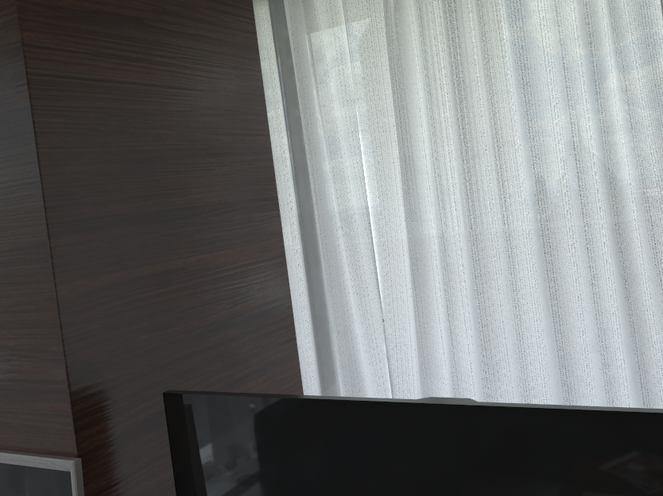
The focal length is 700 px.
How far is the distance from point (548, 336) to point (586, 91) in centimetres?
84

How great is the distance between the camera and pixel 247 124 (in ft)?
6.38

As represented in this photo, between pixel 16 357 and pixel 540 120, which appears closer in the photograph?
pixel 16 357

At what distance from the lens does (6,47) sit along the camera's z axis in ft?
4.48

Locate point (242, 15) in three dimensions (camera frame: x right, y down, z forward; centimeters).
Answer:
(-25, -66, 195)

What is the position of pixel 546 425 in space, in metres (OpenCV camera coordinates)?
(0.33, 0.27, 1.08)

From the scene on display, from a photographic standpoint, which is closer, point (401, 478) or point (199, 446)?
point (401, 478)

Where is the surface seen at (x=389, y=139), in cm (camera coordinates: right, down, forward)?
(22, -41, 265)

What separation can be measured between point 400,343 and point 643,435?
67.9 inches

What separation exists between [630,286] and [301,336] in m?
1.32

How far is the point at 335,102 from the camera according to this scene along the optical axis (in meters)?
2.74

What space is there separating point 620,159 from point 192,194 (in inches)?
54.3

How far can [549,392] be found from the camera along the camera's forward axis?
98.1 inches

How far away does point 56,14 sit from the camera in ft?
4.63

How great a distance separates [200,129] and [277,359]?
0.68m

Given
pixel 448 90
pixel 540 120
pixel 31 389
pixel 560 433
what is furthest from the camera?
pixel 448 90

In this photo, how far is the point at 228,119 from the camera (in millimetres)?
1872

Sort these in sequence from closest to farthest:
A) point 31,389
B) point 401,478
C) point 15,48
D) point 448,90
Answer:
point 401,478 → point 15,48 → point 31,389 → point 448,90

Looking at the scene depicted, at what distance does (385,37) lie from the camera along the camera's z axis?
8.54 ft

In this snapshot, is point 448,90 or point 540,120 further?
point 448,90

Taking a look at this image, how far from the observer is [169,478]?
5.29ft

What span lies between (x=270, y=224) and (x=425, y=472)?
981 millimetres

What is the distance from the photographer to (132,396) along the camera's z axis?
5.02ft
